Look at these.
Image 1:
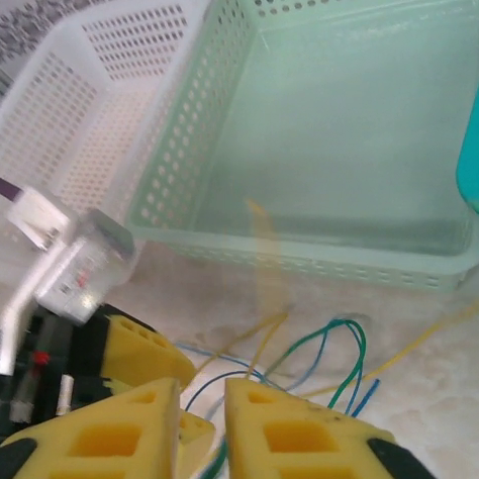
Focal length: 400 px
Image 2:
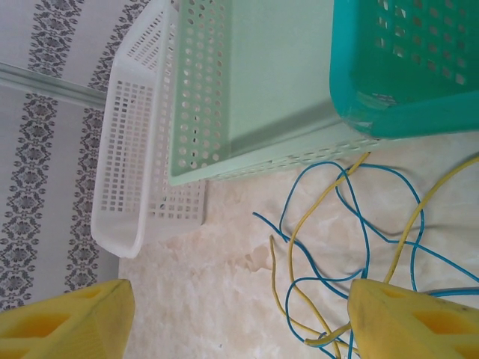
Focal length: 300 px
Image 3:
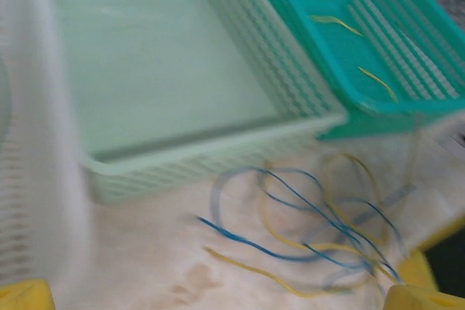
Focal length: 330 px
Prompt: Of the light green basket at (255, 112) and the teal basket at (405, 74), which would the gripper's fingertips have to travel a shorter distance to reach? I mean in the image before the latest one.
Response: the teal basket

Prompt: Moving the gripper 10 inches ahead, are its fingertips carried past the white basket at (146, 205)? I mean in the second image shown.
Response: yes

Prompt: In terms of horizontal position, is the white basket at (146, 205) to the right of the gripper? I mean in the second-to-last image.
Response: no

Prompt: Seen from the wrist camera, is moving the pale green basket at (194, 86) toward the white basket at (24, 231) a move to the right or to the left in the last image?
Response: left

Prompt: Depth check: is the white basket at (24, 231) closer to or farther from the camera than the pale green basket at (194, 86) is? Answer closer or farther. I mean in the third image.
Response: closer

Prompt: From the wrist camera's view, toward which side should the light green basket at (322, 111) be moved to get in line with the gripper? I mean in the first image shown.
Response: left

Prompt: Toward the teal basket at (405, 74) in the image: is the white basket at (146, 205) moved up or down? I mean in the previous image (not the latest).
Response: up

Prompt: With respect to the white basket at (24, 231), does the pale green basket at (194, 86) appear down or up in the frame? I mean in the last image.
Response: up

